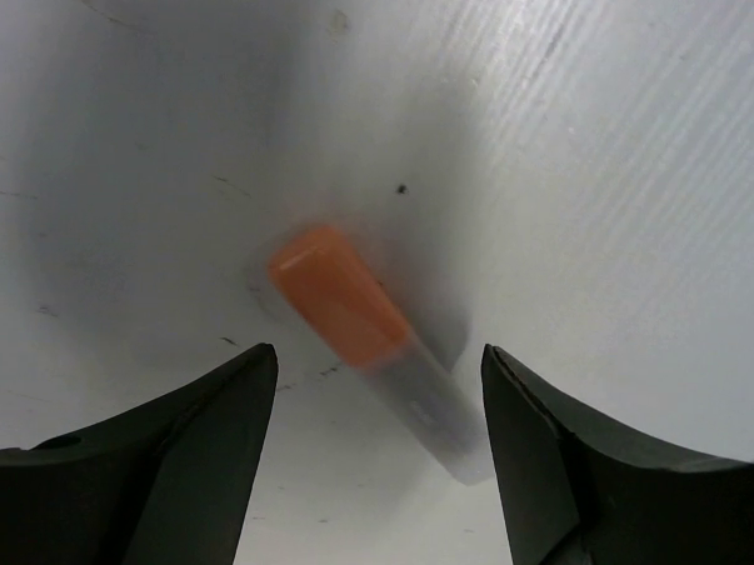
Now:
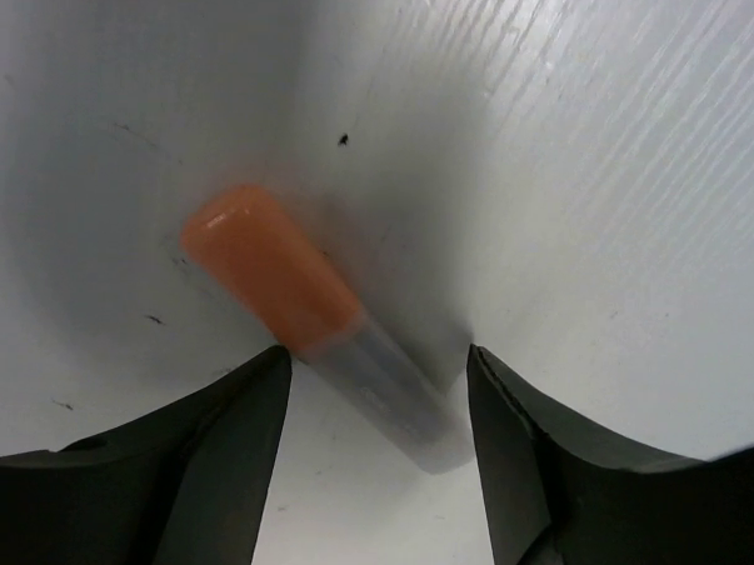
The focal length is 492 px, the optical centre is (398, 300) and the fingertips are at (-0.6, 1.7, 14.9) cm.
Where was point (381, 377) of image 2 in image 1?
[425, 391]
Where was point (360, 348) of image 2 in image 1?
[408, 365]
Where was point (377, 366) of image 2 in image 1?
[421, 381]
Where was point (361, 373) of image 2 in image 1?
[408, 387]
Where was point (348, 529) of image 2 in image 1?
[382, 540]
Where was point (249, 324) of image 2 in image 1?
[310, 344]
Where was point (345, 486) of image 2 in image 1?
[384, 497]
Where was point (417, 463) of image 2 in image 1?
[453, 474]
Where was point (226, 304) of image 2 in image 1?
[291, 327]
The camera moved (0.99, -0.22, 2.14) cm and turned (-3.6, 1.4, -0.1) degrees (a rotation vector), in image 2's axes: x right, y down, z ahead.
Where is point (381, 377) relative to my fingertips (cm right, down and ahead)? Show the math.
Same point in image 1: (425, 391)
Lens distortion: small
Corrected for the turn = (425, 391) rotated by (3.6, -1.4, 0.1) degrees = (413, 359)
Disparity in x = 413 - 381 = 32 px
Pixels from centre = 413 - 398 = 15 px
Depth = (focal length * move right - pixels from centre * move ahead) / disparity = (492 * 0.99 - 15 * 2.14) / 32 = (487.08 - 32.1) / 32 = 454.98 / 32 = 14.2 cm
Right of the camera = (x - centre x) * depth / focal length = (381 - 398) * 14.2 / 492 = -0.5 cm
Down from the camera = (y - centre y) * depth / focal length = (377 - 300) * 14.2 / 492 = 2.2 cm
Offset = (right, down, depth) - fingertips = (-0.5, 2.2, 14.2) - (-0.6, 1.7, 14.9) = (0.1, 0.5, -0.7) cm
If I closed now, would that point be between the fingertips? yes
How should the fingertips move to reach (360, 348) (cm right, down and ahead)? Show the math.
Same point in image 1: (408, 365)
Lens distortion: small
Corrected for the turn = (408, 365) rotated by (3.6, -1.4, 0.1) degrees = (396, 334)
Disparity in x = 396 - 360 = 36 px
Pixels from centre = 396 - 398 = -2 px
Depth = (focal length * move right - pixels from centre * move ahead) / disparity = (492 * 0.99 - (-2) * 2.14) / 36 = (487.08 - (-4.28)) / 36 = 491.36 / 36 = 13.6 cm
Right of the camera = (x - centre x) * depth / focal length = (360 - 398) * 13.6 / 492 = -1.1 cm
Down from the camera = (y - centre y) * depth / focal length = (348 - 300) * 13.6 / 492 = 1.3 cm
Offset = (right, down, depth) - fingertips = (-1.1, 1.3, 13.6) - (-0.6, 1.7, 14.9) = (-0.5, -0.4, -1.3) cm
If I closed now, would that point be between the fingertips? maybe
